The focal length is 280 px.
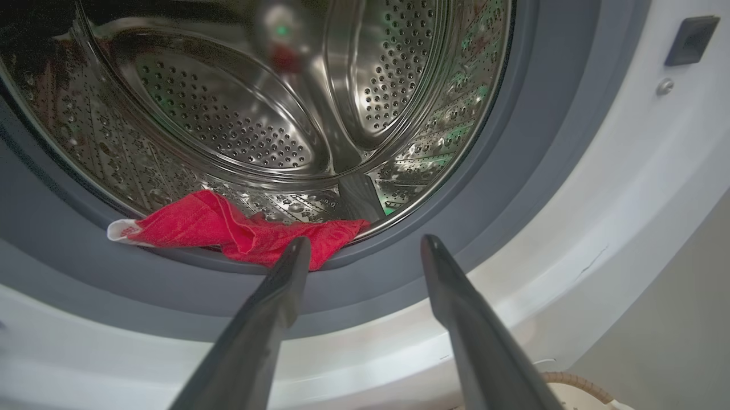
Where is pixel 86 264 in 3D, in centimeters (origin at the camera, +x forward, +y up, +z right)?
(15.8, -2.6, -17.0)

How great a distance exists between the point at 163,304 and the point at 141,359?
68 millimetres

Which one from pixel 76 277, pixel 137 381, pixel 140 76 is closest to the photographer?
pixel 76 277

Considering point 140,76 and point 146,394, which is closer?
point 146,394

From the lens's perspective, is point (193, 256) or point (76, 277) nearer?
point (76, 277)

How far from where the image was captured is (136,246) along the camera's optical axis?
0.640ft

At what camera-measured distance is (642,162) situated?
186 millimetres

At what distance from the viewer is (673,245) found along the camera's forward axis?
24.9 cm

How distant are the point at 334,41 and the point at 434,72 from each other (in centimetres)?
16.2

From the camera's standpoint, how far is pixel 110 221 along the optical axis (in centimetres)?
18.9

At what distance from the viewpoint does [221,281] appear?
22.2 cm

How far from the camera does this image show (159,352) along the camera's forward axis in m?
0.211

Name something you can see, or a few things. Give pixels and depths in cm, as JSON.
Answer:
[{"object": "red garment", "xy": [228, 230], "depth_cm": 21.9}, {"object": "grey gasket", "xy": [513, 170], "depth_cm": 18.4}]

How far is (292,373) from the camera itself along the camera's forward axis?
0.260 metres

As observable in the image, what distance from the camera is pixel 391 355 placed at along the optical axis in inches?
11.09

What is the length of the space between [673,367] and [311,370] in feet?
1.998

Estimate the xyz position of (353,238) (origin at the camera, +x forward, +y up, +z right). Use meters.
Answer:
(0.267, -0.017, -0.014)

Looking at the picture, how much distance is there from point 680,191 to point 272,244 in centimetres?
31.5
